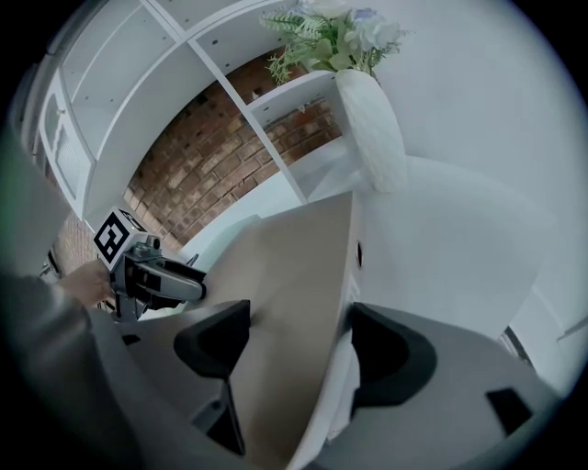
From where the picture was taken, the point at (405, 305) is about 10 cm away.
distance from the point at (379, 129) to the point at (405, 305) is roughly 22 cm
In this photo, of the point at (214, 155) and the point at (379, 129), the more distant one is the point at (214, 155).
